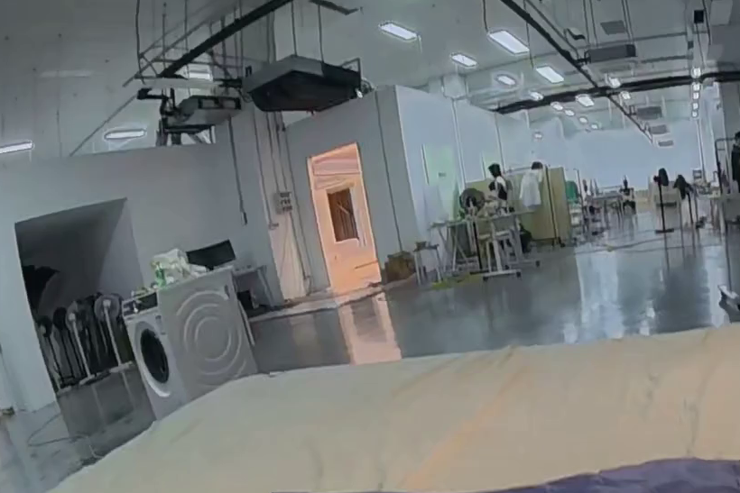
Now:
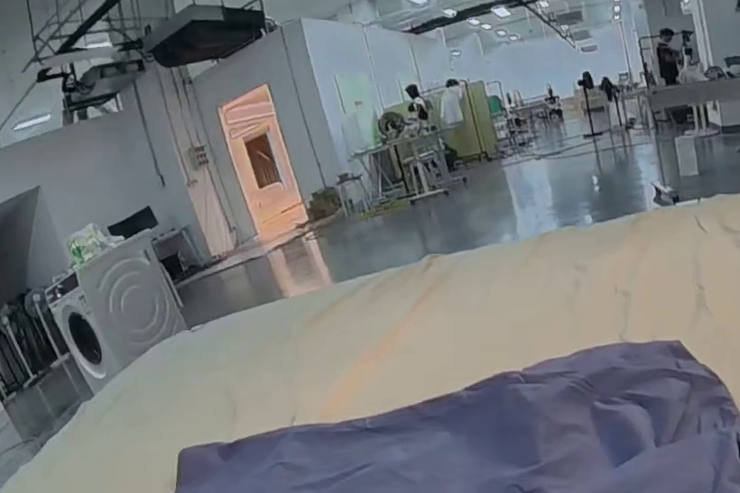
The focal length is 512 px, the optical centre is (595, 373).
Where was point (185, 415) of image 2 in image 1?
[268, 458]
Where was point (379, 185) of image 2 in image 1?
[454, 257]
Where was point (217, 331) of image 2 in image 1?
[297, 380]
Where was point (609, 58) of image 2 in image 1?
[684, 154]
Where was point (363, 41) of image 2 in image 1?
[451, 115]
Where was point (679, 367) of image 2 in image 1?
[738, 485]
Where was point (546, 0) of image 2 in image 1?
[628, 93]
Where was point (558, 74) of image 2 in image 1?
[634, 166]
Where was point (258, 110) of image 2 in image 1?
[345, 166]
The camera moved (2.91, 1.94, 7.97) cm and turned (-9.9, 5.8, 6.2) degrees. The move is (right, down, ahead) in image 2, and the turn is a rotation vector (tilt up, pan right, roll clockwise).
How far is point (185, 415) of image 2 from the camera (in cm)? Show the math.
In image 1: (268, 458)
Lens distortion: too large to triangulate
Depth by eye ≈ 68.6 cm
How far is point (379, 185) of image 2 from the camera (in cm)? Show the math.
In image 1: (454, 257)
Lens distortion: too large to triangulate
Depth by eye ≈ 578.2 cm
